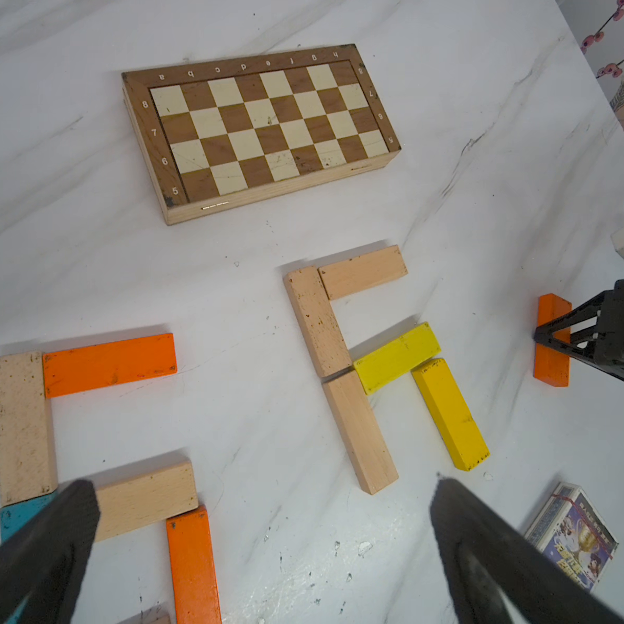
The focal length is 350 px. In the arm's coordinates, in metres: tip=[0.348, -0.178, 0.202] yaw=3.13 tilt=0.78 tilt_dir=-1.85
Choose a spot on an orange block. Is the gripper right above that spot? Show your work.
Orange block: pixel (80, 369)
Going straight down, the gripper lands at: (205, 441)
Offset right in the image ≈ -0.091 m
Offset up in the image ≈ 0.048 m
Image right, in the arm's axes = (cos(yaw), sin(yaw)) = (cos(3.13), sin(3.13)) = (-1.000, 0.012)
Image up, in the arm's axes = (-sin(yaw), cos(yaw)) = (-0.012, -1.000)
Move = offset right × image right + offset up × image up = -0.091 × (-1.000, 0.012) + 0.048 × (-0.012, -1.000) = (0.090, -0.049) m
Goal = tip + move = (0.348, -0.178) + (0.090, -0.049) = (0.438, -0.227) m
Length of the move = √(0.090² + (-0.049)²) = 0.102 m
Lined up (within 0.02 m)? 0.102 ≥ 0.02, so no
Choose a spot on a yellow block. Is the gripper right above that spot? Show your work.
Yellow block: pixel (433, 376)
Going straight down, the gripper lands at: (205, 441)
Offset right in the image ≈ 0.203 m
Offset up in the image ≈ 0.048 m
Image right, in the arm's axes = (cos(yaw), sin(yaw)) = (cos(3.13), sin(3.13)) = (-1.000, 0.012)
Image up, in the arm's axes = (-sin(yaw), cos(yaw)) = (-0.012, -1.000)
Move = offset right × image right + offset up × image up = 0.203 × (-1.000, 0.012) + 0.048 × (-0.012, -1.000) = (-0.204, -0.046) m
Goal = tip + move = (0.348, -0.178) + (-0.204, -0.046) = (0.144, -0.224) m
Length of the move = √((-0.204)² + (-0.046)²) = 0.209 m
Lined up (within 0.02 m)? 0.209 ≥ 0.02, so no
